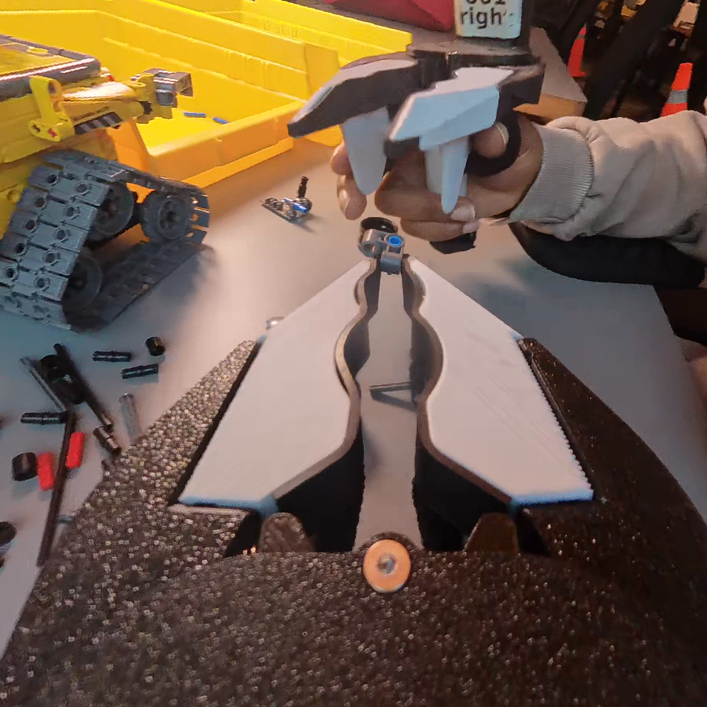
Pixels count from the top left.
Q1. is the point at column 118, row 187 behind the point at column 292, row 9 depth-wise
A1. No.

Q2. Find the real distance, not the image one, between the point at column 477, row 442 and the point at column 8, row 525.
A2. The real-world distance between the point at column 477, row 442 and the point at column 8, row 525 is approximately 183 mm.

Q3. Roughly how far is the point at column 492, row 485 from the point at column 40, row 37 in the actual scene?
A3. Measured point to point, the point at column 492, row 485 and the point at column 40, row 37 are 619 mm apart.

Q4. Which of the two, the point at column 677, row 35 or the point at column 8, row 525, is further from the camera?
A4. Of the point at column 677, row 35 and the point at column 8, row 525, the one farther from the camera is the point at column 677, row 35.

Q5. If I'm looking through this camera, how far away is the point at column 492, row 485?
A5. The depth of the point at column 492, row 485 is 67 mm.

